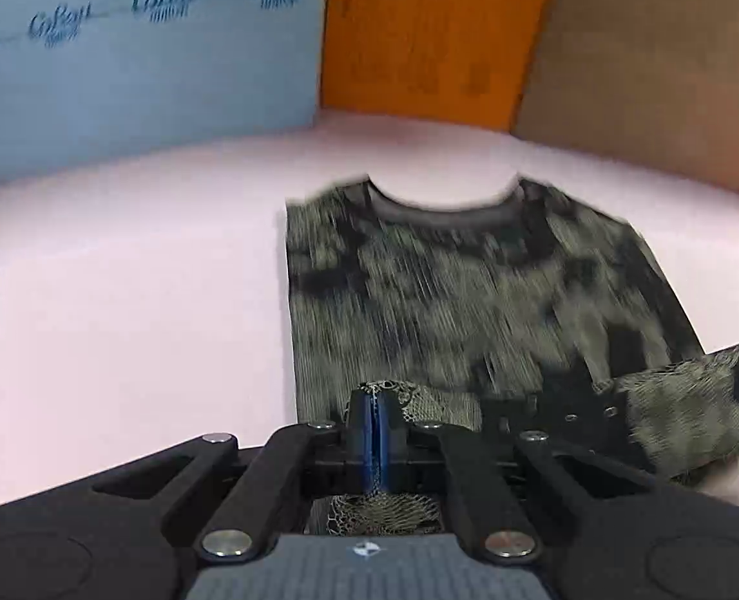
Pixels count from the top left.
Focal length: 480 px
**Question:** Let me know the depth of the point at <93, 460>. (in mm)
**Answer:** The depth is 229 millimetres.

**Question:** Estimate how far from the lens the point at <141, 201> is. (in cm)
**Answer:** Maybe 36.6 centimetres.

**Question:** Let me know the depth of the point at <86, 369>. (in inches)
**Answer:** I'd estimate 10.4 inches.

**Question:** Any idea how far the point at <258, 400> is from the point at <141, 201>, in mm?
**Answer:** It comes to 212 millimetres.

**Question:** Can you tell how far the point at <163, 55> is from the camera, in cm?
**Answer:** The depth is 33.3 centimetres.

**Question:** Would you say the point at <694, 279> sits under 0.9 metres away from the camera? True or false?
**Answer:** True.

